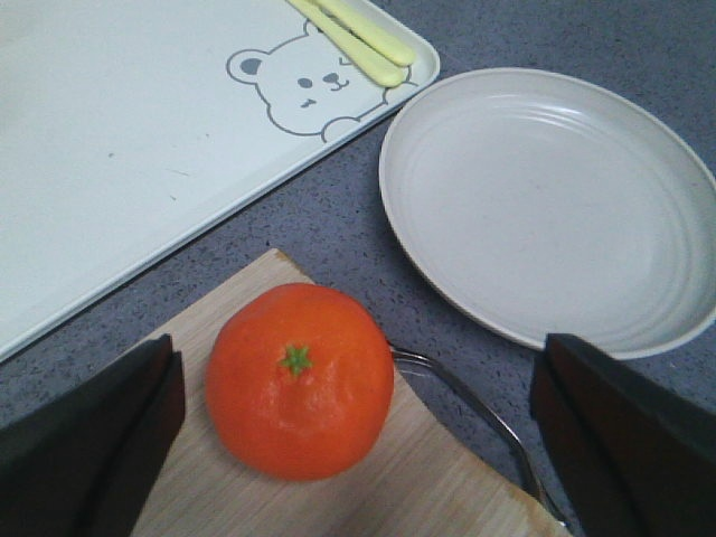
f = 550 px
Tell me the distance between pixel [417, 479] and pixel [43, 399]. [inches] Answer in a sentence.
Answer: The distance is about 6.3 in.
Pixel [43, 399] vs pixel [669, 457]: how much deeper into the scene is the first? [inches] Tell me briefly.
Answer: About 6.3 in.
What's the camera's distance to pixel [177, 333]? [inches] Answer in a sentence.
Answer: That's 9.6 in.
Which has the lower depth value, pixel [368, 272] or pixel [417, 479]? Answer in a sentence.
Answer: That would be pixel [417, 479].
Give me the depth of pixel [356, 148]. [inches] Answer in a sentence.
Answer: I'd estimate 13.3 in.
